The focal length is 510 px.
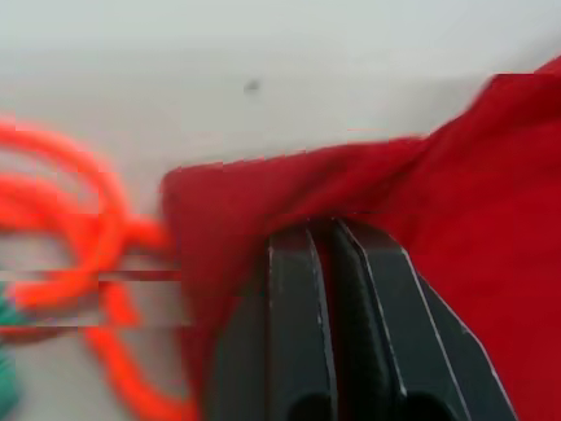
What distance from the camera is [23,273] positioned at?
0.094m

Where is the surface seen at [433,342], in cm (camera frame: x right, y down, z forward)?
(1.9, 1.6, 6.3)

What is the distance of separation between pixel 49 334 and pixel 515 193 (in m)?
0.095

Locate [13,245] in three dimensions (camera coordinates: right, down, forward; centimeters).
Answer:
(-5.1, 0.7, 9.5)

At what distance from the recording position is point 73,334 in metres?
0.096

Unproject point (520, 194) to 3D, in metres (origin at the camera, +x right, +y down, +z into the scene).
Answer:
(0.049, -0.003, 0.105)

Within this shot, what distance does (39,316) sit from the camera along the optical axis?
0.093 m

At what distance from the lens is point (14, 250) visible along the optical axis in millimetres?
95

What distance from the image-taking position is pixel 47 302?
9.3cm

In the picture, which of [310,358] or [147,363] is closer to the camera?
[310,358]

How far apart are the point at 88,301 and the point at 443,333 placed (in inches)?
2.52

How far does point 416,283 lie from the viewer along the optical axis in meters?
0.070

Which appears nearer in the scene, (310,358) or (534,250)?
(310,358)

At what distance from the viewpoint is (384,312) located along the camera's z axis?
0.065m

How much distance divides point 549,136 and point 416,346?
0.070 metres

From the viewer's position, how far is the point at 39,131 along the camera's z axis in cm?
11.0

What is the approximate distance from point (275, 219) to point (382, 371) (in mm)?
31

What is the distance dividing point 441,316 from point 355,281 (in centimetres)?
1.2

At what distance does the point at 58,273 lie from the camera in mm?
95
